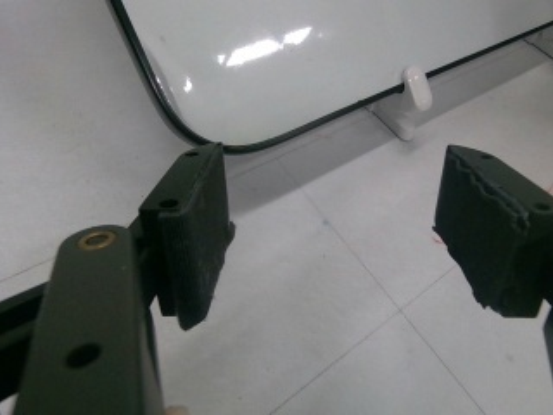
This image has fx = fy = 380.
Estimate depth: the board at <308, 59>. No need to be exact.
0.16 m or so.

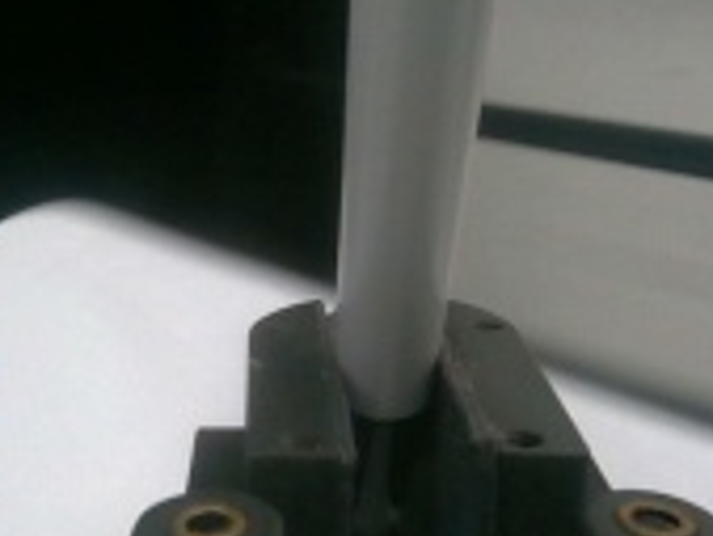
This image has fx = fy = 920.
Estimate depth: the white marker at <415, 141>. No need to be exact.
0.08 m or so.

